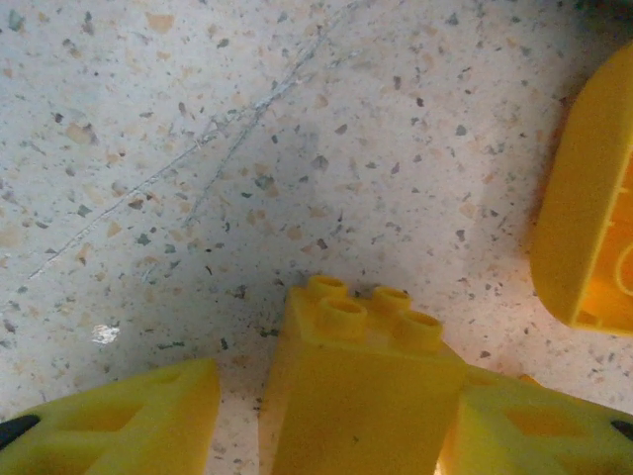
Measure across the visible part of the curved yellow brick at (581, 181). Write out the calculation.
Actual size ≈ 5.6 cm
Endpoints: (581, 91), (581, 328)
Apparent size = 328 − 91 = 237 px
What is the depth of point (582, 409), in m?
0.066
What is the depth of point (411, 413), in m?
0.072
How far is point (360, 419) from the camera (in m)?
0.071
